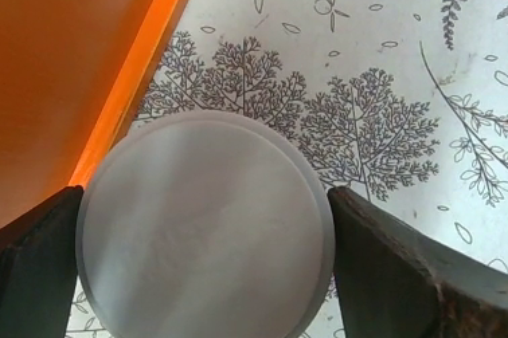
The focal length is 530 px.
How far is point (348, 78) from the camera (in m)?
0.20
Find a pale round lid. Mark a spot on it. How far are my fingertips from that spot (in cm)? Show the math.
Where the fingertips would meet: at (206, 199), depth ≈ 14.9 cm
Pale round lid: at (206, 244), depth ≈ 12.9 cm
Ahead = object depth - fingertip depth = 12.9 - 14.9 = -2.0 cm
Right of the fingertips ≈ 0.0 cm
Down from the fingertips ≈ 0.9 cm
Distance = √(ahead² + right² + down²) = √((-2.0)² + 0.0² + 0.9²) = 2.2 cm
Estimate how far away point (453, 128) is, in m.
0.20
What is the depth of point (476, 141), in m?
0.19
